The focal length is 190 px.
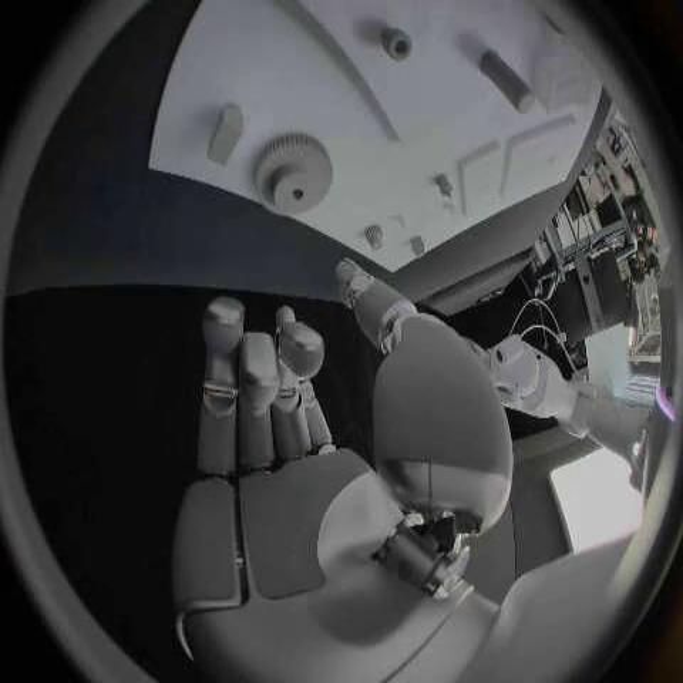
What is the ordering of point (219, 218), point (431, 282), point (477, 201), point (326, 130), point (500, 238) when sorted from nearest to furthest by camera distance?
point (326, 130) → point (219, 218) → point (477, 201) → point (500, 238) → point (431, 282)

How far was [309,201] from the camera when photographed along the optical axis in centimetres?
13.4

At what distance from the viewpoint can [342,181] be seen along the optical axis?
0.148m

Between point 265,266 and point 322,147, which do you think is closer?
point 322,147

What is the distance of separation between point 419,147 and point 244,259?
0.689ft

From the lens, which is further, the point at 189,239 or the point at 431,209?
the point at 431,209

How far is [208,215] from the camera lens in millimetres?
135

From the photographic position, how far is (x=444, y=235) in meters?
0.286

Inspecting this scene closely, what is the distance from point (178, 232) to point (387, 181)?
20.3cm

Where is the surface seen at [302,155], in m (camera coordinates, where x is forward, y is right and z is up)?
(0.103, -0.022, 0.098)

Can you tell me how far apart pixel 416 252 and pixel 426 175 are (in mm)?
125

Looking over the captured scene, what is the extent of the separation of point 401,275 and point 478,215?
21.2 cm

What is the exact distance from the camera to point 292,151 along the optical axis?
0.328ft

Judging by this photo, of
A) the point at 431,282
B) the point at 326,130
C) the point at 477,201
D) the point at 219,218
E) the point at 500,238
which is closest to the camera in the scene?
the point at 326,130

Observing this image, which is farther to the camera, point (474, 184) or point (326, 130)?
point (474, 184)

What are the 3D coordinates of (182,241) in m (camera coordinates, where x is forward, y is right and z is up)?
(0.143, -0.150, 0.078)

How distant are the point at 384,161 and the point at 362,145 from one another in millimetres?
29

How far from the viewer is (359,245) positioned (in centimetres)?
25.6

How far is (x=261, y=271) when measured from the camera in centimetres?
24.7

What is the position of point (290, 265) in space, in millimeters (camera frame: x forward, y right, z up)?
(261, -63, 85)

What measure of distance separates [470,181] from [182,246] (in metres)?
0.317

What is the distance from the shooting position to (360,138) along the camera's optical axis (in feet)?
0.369

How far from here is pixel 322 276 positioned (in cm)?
32.5
